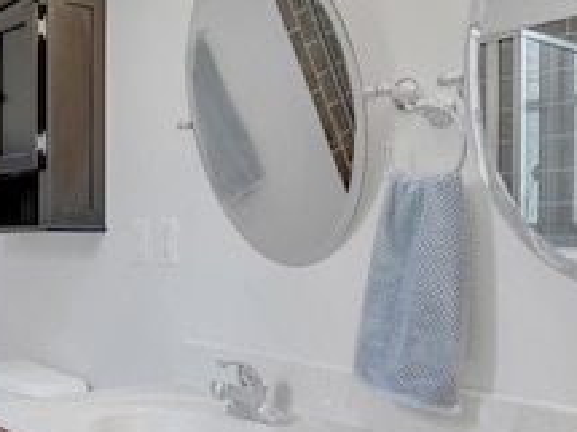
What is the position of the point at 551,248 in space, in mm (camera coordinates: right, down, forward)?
(406, 55, 1422)

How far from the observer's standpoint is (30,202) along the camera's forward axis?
8.05ft

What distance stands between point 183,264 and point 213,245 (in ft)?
0.40

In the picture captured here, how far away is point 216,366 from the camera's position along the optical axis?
6.27 feet

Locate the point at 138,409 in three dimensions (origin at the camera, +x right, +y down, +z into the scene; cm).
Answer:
(-34, 43, 173)

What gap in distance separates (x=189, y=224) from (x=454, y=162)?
74 centimetres

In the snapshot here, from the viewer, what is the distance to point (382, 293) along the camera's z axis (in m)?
1.55

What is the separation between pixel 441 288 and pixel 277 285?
0.45 m

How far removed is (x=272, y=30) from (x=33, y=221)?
106cm

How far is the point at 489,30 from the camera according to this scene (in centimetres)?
150

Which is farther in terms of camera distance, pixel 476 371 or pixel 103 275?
pixel 103 275

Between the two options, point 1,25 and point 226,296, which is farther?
point 1,25

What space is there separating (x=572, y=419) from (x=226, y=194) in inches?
35.5

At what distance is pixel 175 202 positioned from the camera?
2078 mm

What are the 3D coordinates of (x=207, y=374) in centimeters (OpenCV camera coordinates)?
(-20, 39, 194)

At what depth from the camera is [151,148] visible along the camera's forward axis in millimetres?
2151

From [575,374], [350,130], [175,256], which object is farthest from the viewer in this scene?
[175,256]

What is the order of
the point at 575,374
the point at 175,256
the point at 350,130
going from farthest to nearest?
1. the point at 175,256
2. the point at 350,130
3. the point at 575,374

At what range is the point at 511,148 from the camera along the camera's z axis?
147 centimetres

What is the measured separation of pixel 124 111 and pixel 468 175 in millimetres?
1068

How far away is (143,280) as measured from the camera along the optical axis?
216 centimetres

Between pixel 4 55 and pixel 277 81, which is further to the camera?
pixel 4 55

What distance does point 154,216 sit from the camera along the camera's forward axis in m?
2.13
